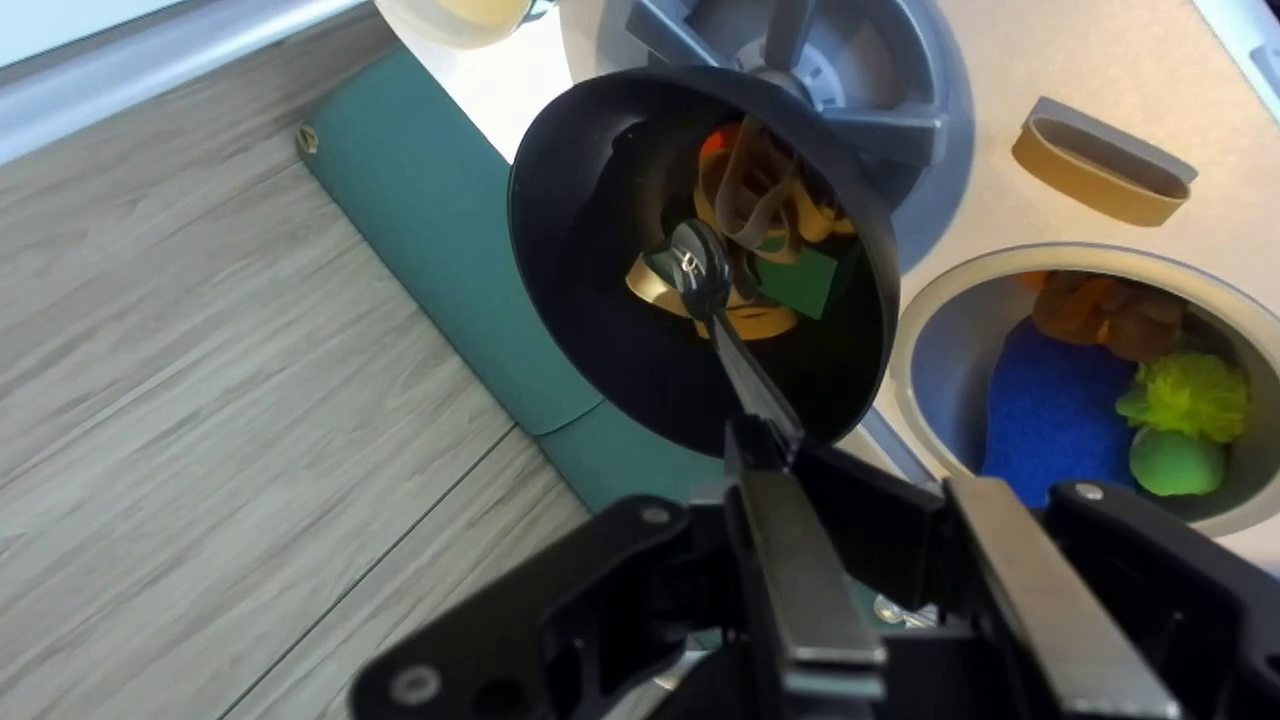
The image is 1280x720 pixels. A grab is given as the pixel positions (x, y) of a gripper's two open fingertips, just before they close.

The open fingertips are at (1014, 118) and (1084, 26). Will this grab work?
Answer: No

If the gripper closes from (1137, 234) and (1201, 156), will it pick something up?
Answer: Yes

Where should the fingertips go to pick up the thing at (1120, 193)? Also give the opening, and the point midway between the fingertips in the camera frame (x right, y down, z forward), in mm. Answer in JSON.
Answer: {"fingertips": [[1065, 205], [1131, 122]], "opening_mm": 35, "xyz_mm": [155, -68, 252]}

